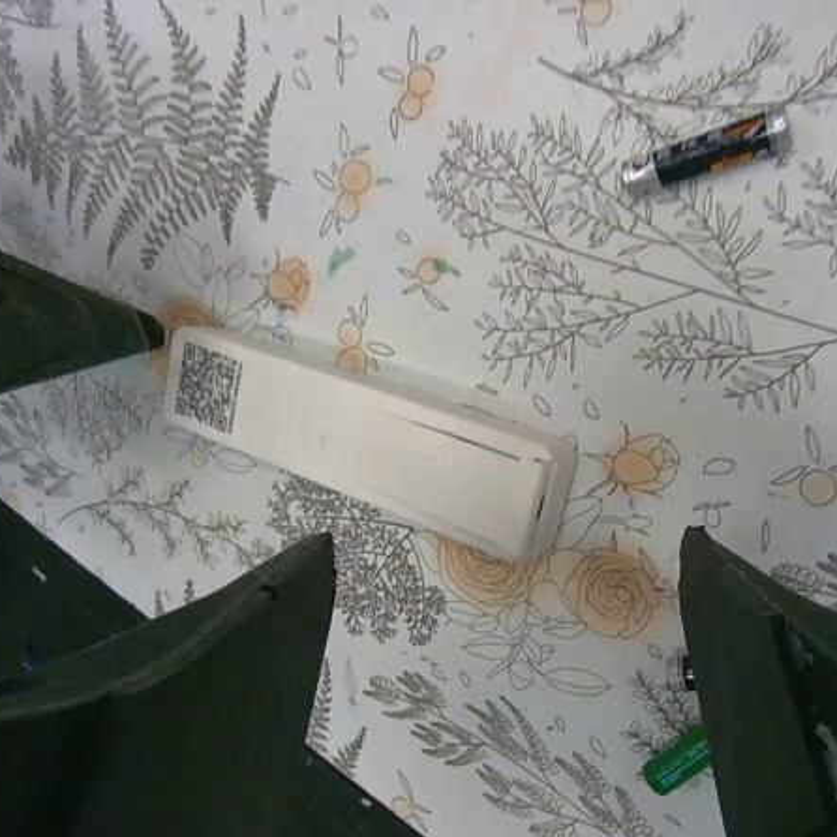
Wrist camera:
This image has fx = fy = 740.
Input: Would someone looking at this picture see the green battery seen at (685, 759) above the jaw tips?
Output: No.
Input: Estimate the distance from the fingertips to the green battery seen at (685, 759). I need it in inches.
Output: It's 3.8in.
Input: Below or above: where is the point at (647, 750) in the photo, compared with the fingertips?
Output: In the photo, the point at (647, 750) is below the fingertips.
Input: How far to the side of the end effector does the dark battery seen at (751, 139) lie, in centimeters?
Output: My estimate is 6.0cm to the right.
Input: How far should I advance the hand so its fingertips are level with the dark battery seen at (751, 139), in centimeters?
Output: That'd be 9.5cm.
